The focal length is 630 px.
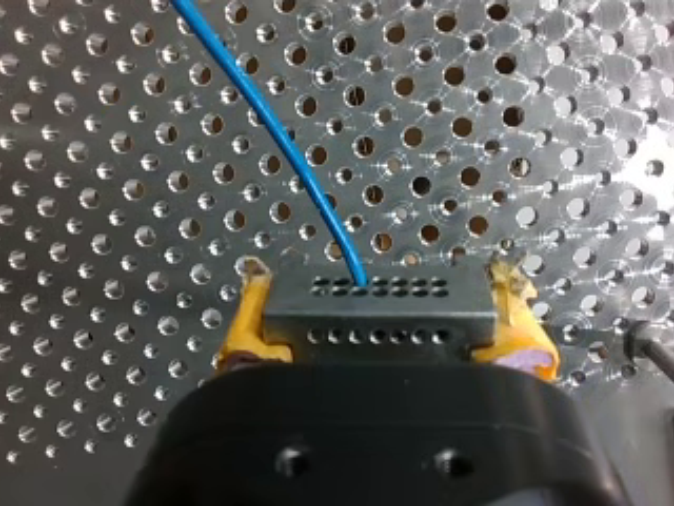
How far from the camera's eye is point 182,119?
26.5cm

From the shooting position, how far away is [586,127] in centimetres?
24.2

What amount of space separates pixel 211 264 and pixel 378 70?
10.7cm

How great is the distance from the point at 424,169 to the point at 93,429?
0.192 metres

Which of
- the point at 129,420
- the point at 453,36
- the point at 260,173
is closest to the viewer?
the point at 453,36

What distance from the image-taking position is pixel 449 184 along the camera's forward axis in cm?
25.3

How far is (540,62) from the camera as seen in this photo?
240mm

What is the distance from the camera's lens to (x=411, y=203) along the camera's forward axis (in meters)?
0.257

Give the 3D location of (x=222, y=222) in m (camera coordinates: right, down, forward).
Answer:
(-0.049, -0.013, 0.271)

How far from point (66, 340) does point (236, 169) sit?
112mm

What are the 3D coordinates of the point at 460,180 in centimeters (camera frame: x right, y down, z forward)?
(5.0, -2.9, 25.3)

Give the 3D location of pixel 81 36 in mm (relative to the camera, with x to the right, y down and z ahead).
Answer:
(-104, -88, 266)

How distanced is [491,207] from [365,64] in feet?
0.250

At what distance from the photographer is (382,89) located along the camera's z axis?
0.251m

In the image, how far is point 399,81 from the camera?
0.250m

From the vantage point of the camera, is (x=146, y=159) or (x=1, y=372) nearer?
(x=146, y=159)

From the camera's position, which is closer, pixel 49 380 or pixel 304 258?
pixel 304 258

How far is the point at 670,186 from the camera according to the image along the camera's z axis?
0.789 ft

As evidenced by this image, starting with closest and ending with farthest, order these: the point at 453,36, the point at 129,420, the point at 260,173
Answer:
the point at 453,36 < the point at 260,173 < the point at 129,420

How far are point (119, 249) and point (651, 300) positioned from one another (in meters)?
0.225

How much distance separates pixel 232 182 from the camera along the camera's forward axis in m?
0.267

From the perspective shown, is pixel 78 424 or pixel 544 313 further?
pixel 78 424

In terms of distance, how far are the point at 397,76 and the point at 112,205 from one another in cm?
13.2
